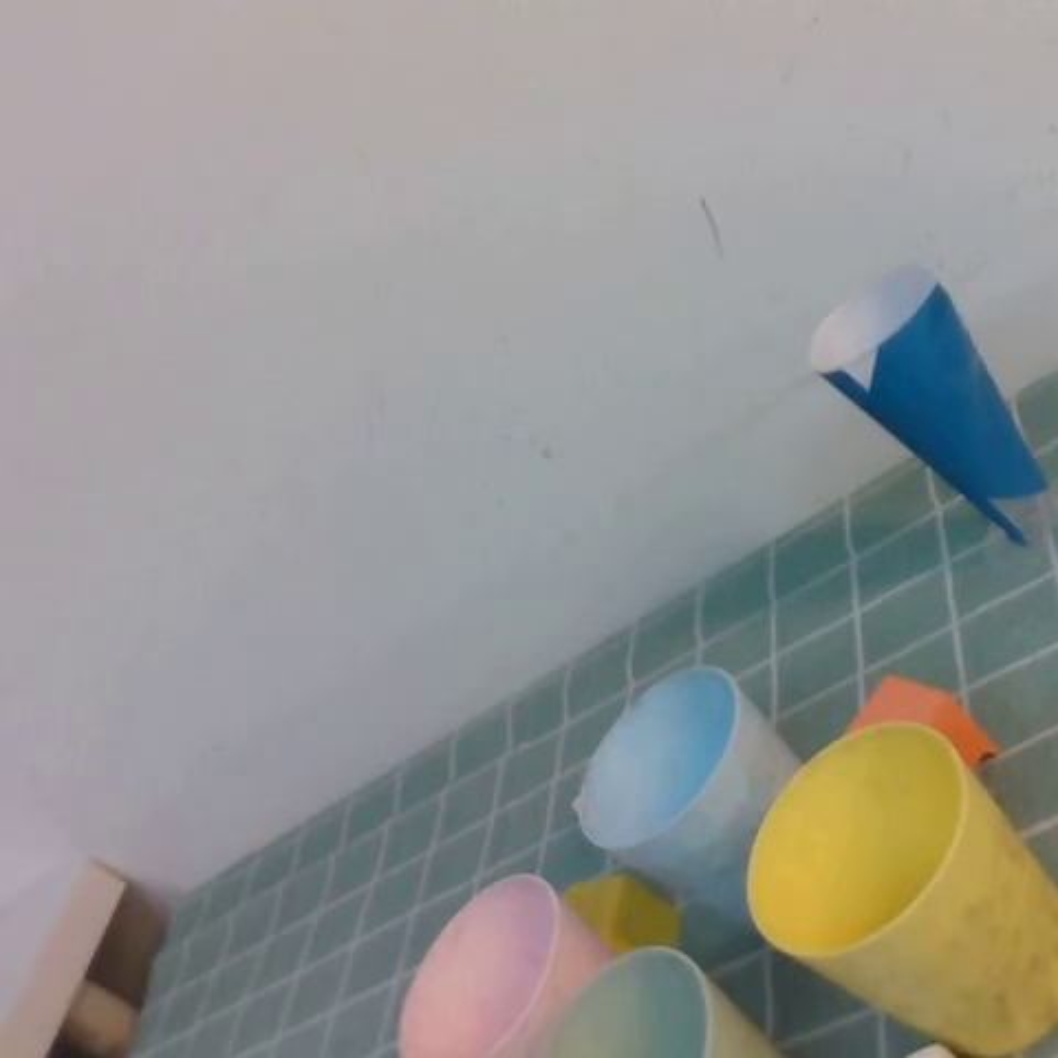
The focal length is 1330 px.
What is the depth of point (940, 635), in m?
0.561
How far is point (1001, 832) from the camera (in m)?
0.378
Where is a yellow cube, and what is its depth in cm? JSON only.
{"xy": [629, 915], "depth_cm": 53.4}
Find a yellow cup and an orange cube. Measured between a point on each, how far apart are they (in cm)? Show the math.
Yellow cup: pixel (893, 880), depth ≈ 43.2 cm
Orange cube: pixel (898, 699), depth ≈ 49.7 cm
Difference across the image ≈ 5.2 cm
Depth difference = 49.7 − 43.2 = 6.5 cm
Total distance = √(difference across the image² + depth difference²) = √(5.2² + 6.5²) = 8.3 cm
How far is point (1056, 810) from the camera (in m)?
0.461
